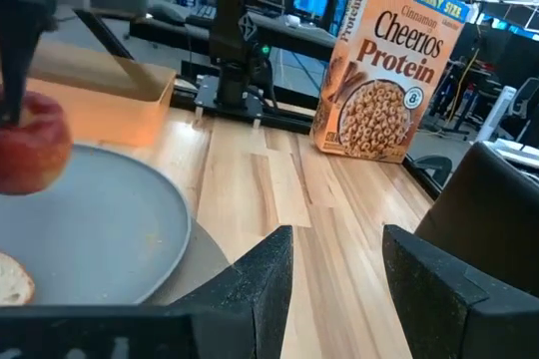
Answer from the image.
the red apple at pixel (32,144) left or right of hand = left
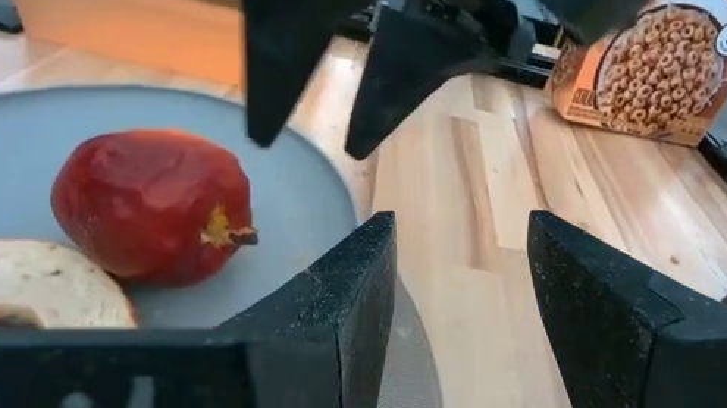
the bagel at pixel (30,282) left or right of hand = left
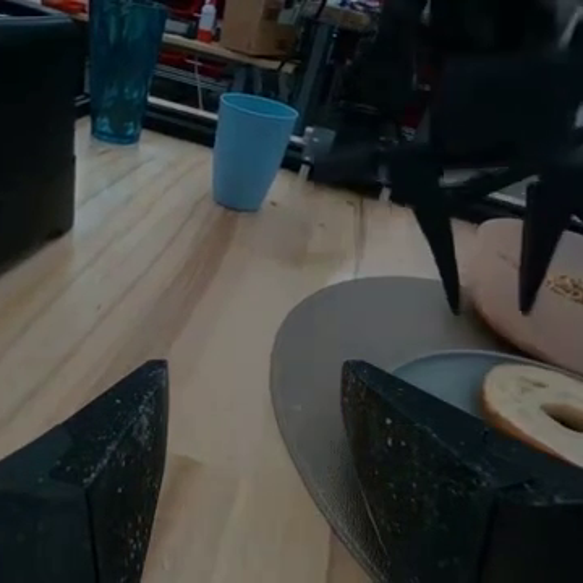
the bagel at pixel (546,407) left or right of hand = right
